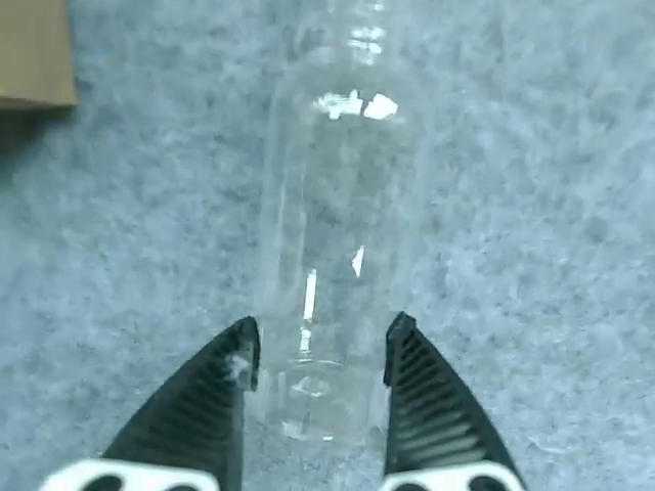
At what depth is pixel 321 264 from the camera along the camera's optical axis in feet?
0.471

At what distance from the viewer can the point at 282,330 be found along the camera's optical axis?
0.148 metres

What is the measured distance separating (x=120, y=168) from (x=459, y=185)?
10.0 cm

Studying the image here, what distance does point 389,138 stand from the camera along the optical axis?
134 millimetres

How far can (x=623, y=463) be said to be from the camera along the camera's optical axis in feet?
0.542

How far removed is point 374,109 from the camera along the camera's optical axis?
0.132 metres

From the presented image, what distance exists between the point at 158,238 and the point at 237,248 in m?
0.024

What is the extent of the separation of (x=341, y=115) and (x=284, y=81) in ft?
0.061

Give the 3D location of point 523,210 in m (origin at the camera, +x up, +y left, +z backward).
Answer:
(0.011, -0.056, -0.141)

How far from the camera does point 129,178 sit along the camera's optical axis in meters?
0.135

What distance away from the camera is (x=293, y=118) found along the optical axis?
132mm

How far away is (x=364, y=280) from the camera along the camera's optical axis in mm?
145

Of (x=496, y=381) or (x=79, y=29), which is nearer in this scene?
(x=79, y=29)

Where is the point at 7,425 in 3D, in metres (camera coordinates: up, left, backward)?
(-0.060, 0.112, -0.155)

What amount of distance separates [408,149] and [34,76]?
9.6 cm

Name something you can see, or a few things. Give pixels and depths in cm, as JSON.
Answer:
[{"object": "cardboard box", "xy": [36, 52], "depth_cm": 10.8}]
